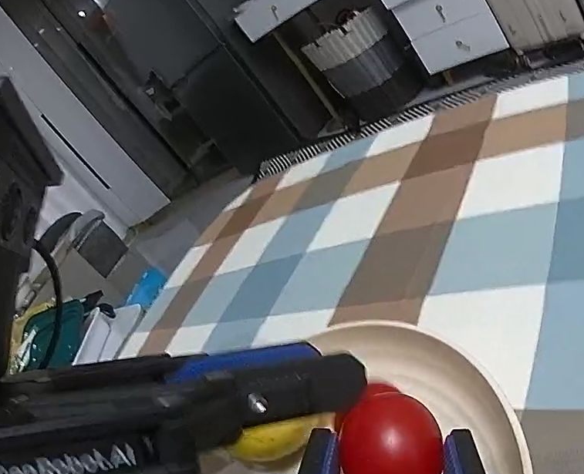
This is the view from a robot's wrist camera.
(1) Report the depth value at the surface at <345, 120>.
Solution: Approx. 219.2 centimetres
(2) Please report the distance between the lens and the surface at <572, 297>.
Solution: Approx. 17.6 centimetres
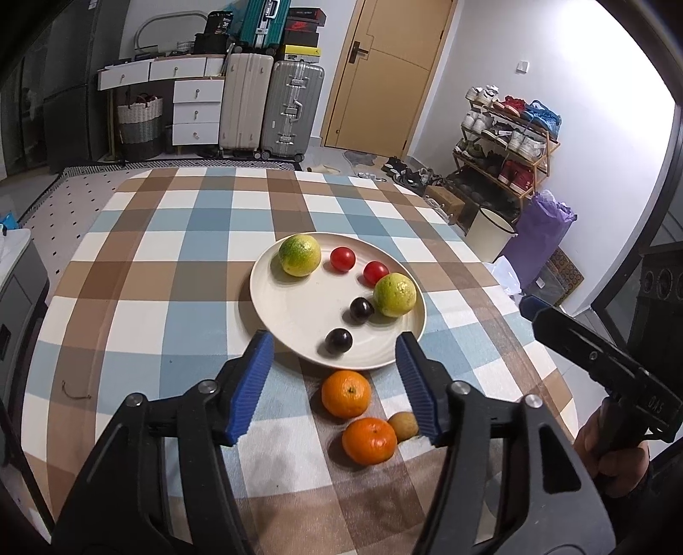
(3) Report the depth value at the surface at <439, 93>.
Solution: Approx. 202.0 centimetres
(4) Please report the distance between the lens and the surface at <347, 162>.
Solution: Approx. 206.3 centimetres
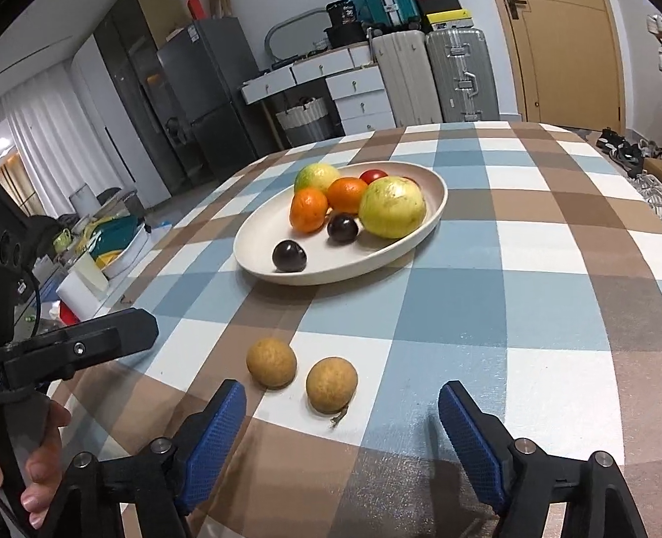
(5) Report the depth value at the surface at <401, 280>.
Solution: Approx. 20.3 centimetres
(6) Please report the distance between the lens and the surface at <514, 99>.
Solution: Approx. 165.5 centimetres
